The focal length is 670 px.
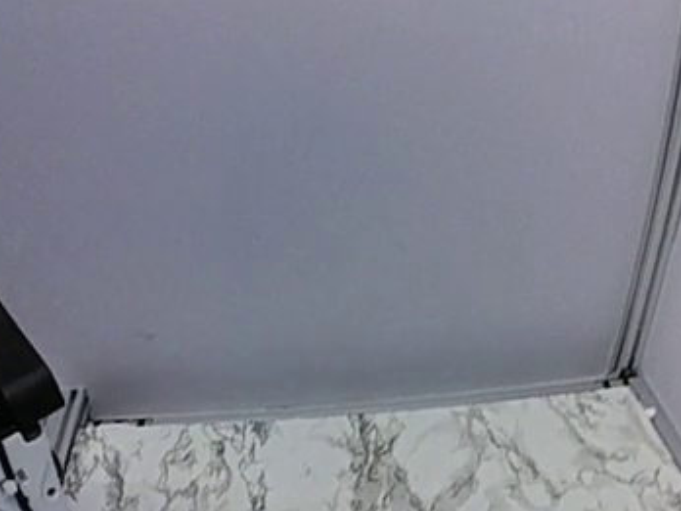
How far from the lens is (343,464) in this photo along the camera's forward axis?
72.1 centimetres

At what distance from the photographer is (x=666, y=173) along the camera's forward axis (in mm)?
742

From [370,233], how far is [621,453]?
388 millimetres

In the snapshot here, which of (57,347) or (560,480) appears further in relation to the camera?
(57,347)

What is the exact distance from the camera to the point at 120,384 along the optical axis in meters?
0.834

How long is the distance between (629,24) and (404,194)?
0.316 meters

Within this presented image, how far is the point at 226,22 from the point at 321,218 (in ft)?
0.783

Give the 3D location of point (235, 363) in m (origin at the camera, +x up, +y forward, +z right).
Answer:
(-0.133, 0.832, -0.132)

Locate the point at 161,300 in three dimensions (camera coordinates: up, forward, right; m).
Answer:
(-0.052, 0.781, -0.212)

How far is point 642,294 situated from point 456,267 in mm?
259

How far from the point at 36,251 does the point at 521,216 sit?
0.568 meters

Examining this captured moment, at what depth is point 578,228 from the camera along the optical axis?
785 millimetres

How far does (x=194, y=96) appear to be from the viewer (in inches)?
26.34

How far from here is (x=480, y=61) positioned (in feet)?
2.213

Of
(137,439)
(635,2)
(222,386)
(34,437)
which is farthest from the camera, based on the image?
(222,386)

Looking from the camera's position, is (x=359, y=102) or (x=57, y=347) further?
(x=57, y=347)

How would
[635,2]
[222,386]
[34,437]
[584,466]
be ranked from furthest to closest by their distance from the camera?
[222,386], [584,466], [635,2], [34,437]

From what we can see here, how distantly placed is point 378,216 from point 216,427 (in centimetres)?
31.1

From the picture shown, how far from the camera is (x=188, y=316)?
0.793 metres

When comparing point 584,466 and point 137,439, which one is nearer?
point 584,466

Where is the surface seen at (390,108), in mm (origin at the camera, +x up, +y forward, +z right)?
(153, 694, 51)

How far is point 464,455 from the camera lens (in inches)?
28.57

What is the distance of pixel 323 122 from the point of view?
694 mm
